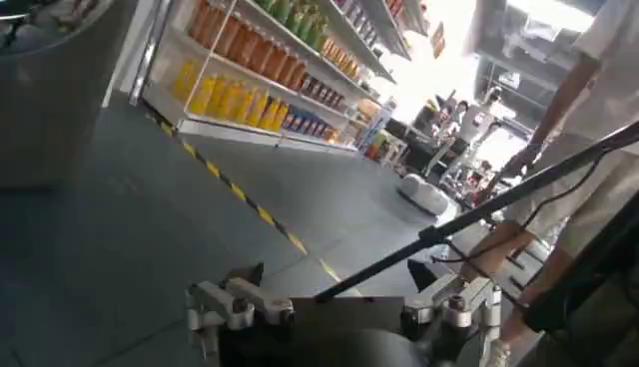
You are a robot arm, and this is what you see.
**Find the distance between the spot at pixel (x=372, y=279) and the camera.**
~1.48 m

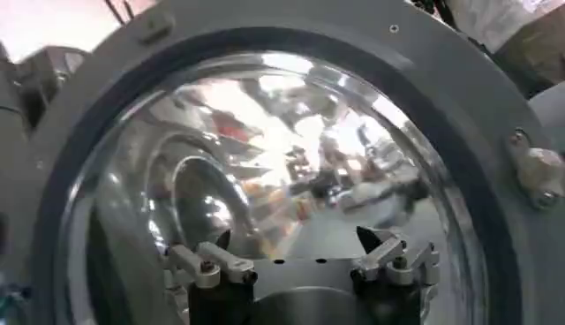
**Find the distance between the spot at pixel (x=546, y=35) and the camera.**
~1.05 m

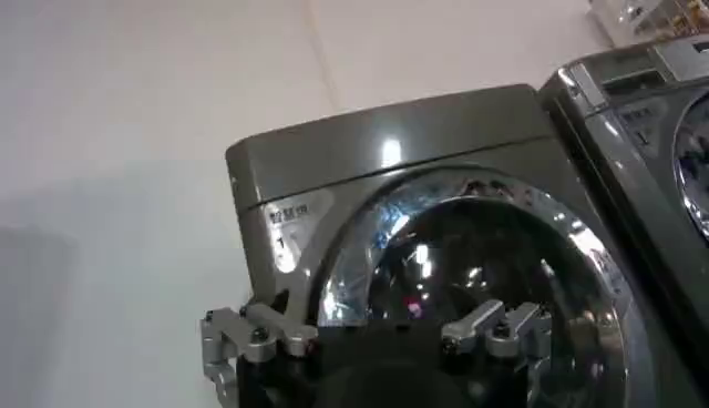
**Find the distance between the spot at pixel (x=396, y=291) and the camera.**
~0.63 m

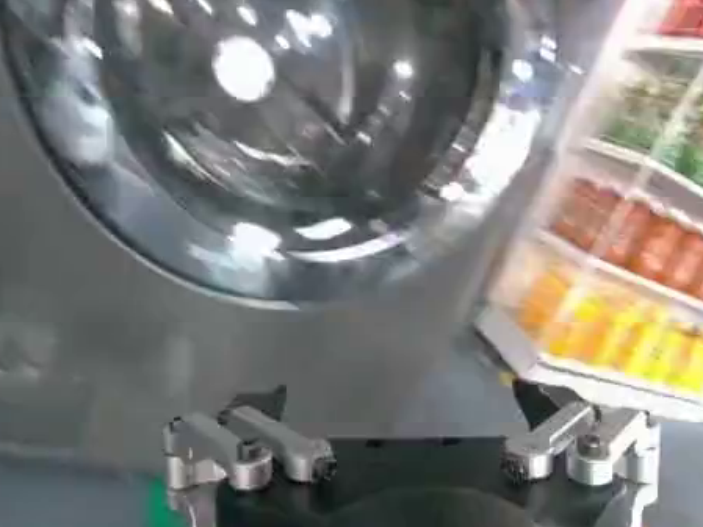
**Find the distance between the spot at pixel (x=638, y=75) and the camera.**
~1.39 m

